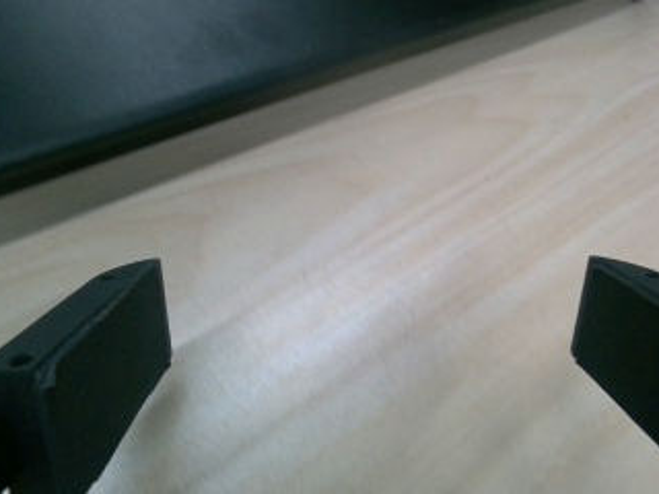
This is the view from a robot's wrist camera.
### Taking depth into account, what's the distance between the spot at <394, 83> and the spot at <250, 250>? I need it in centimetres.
10.1 centimetres

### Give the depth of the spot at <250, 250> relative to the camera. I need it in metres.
0.129 metres

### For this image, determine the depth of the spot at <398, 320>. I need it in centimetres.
12.5 centimetres

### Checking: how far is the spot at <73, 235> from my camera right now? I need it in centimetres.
12.2 centimetres

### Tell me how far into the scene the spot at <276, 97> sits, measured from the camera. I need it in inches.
6.6 inches

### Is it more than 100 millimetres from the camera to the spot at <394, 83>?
yes

